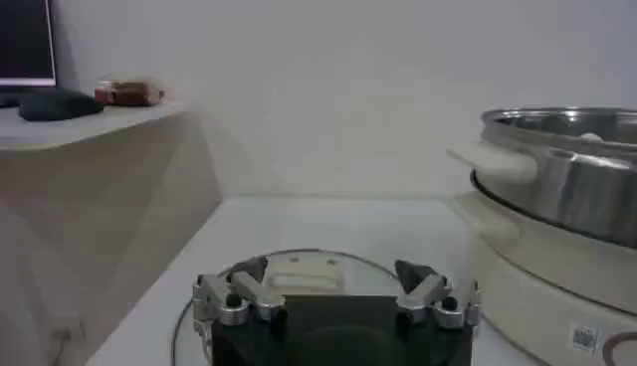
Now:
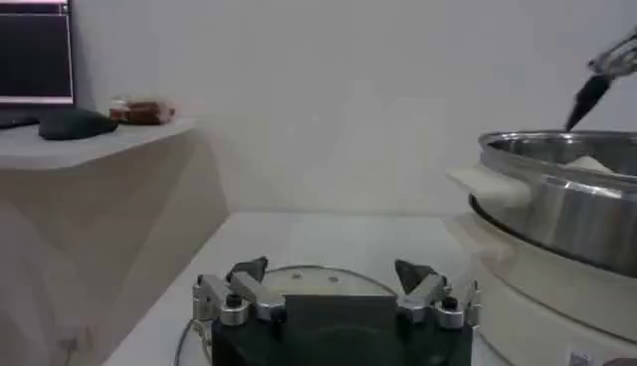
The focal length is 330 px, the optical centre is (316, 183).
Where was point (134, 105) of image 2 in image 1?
[121, 86]
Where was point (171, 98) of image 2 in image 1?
[161, 79]
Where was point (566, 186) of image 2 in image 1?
[573, 159]
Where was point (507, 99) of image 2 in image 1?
[504, 79]
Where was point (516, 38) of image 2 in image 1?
[514, 15]
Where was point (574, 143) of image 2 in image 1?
[577, 121]
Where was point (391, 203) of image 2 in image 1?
[387, 186]
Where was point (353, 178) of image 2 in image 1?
[349, 161]
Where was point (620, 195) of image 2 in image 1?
[628, 166]
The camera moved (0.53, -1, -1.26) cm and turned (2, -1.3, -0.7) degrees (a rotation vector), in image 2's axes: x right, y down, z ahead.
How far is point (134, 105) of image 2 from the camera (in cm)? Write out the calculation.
Match in image 1: (121, 86)
Lens distortion: small
Corrected for the turn = (121, 86) rotated by (-2, 1.3, 0.7) degrees = (134, 97)
Shift in y = 97 − 105 = -8 px, too small to triangulate
Depth ≈ 56.7 cm
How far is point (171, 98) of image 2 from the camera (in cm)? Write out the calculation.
Match in image 1: (161, 79)
Lens distortion: small
Corrected for the turn = (161, 79) rotated by (-2, 1.3, 0.7) degrees = (173, 91)
Shift in y = 91 − 98 = -7 px, too small to triangulate
Depth ≈ 70.4 cm
